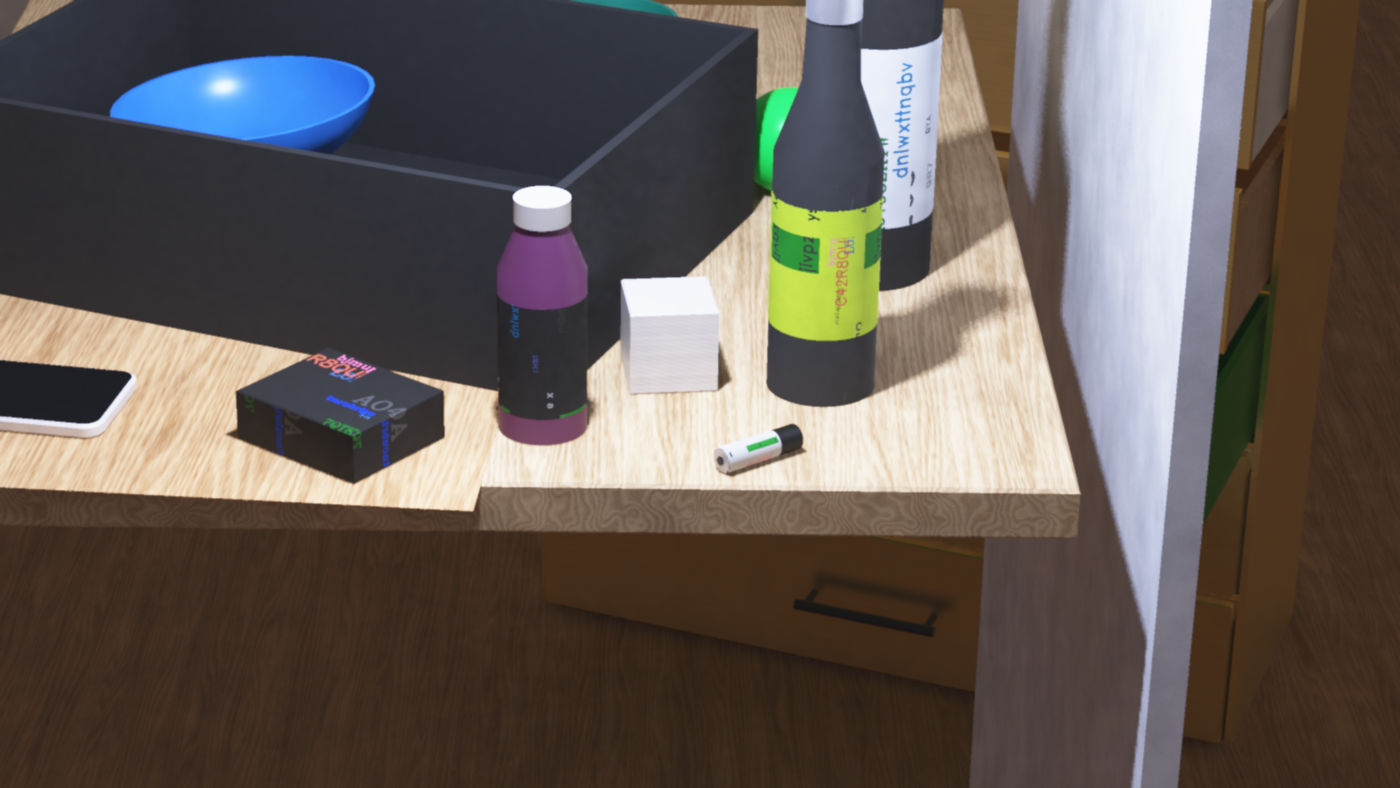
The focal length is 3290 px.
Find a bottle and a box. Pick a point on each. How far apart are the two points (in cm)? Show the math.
Bottle: pixel (826, 222), depth ≈ 174.6 cm
Box: pixel (340, 415), depth ≈ 170.5 cm
Gap in the image plane ≈ 27.4 cm
Depth gap = 174.6 - 170.5 = 4.1 cm
Straight-line distance = sqrt(gap in the image plane^2 + depth gap^2) = sqrt(27.4^2 + 4.1^2) = 27.7 cm
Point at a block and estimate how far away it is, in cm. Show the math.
Pixel: (669, 335)
Edge pixels: (669, 278), (669, 392)
Size in the image = 392 - 278 = 114 px
Actual size ≈ 6.4 cm
Distance from the camera = focal length * actual size / size in the image = 3290 * 6.4 / 114 = 184.7 cm
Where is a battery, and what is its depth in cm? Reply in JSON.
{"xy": [758, 448], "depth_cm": 172.1}
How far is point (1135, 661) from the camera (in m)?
1.799
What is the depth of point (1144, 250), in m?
1.785
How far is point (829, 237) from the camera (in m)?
1.749
